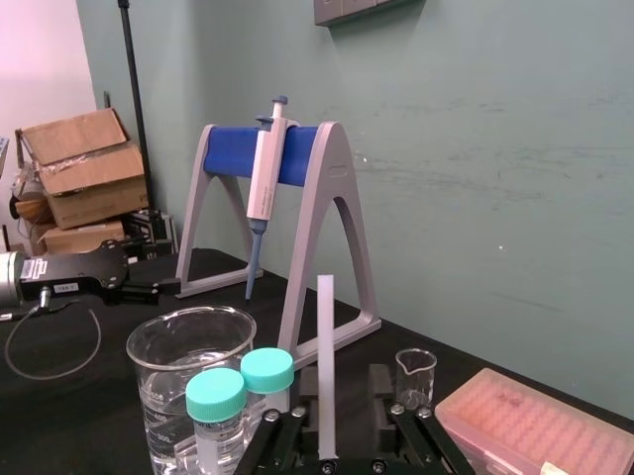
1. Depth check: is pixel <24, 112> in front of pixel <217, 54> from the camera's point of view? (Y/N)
N.
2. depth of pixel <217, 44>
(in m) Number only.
1.2
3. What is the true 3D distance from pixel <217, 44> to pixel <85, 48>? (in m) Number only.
1.5
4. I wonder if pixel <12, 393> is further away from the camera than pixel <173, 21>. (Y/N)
N.
